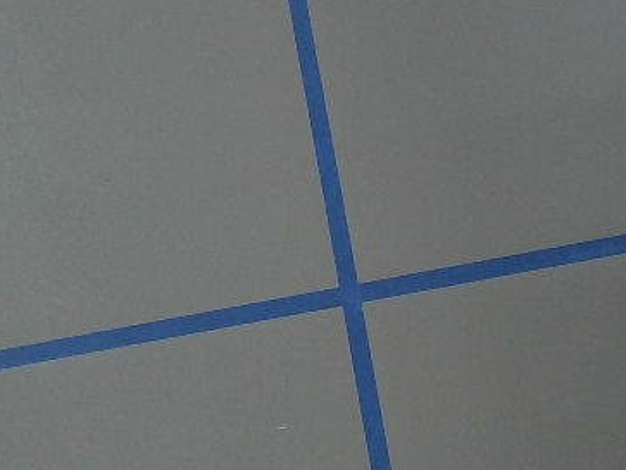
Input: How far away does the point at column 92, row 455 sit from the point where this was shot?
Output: Around 41.7 centimeters.
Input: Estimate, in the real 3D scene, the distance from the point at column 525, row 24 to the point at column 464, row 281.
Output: Around 14.8 centimeters.
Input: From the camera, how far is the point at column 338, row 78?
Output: Around 44.3 centimeters.
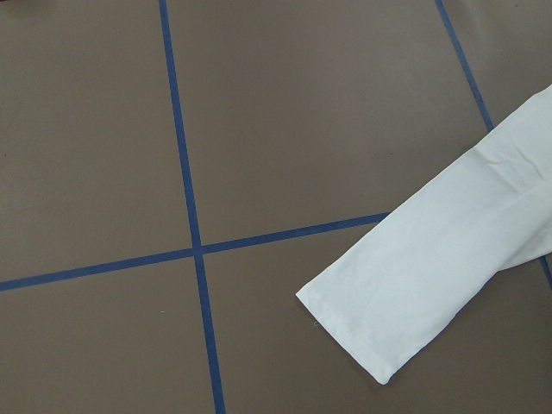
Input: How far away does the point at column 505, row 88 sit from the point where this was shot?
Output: Around 55.4 centimeters.
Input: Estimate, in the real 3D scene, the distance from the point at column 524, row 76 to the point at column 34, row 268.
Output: Around 67.9 centimeters.
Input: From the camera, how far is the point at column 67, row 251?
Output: Around 45.5 centimeters.
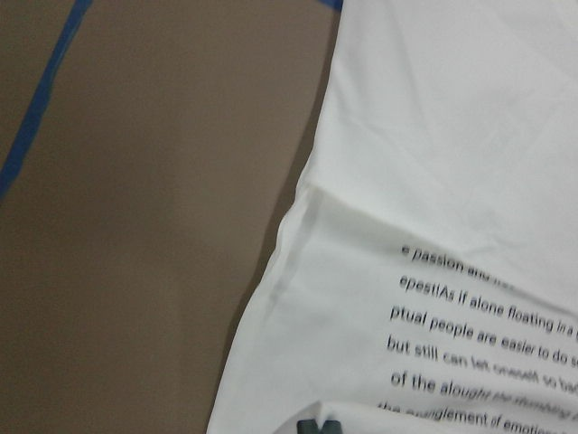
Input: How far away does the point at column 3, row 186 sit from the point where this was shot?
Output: Around 24.8 centimeters.
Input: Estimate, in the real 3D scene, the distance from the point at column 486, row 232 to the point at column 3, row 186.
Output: Around 31.5 centimeters.
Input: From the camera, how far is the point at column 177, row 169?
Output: Around 27.0 centimeters.
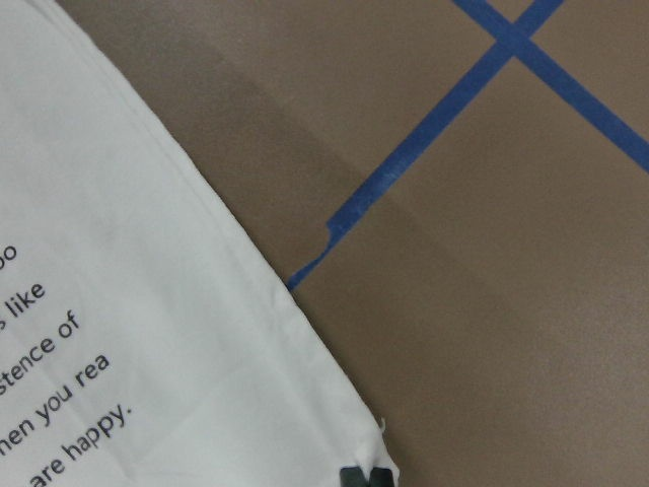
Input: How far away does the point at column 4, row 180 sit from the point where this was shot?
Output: Around 21.7 centimeters.
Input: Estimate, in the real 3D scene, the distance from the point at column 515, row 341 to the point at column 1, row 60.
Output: Around 27.0 centimeters.
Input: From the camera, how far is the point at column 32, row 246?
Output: Around 21.4 centimeters.
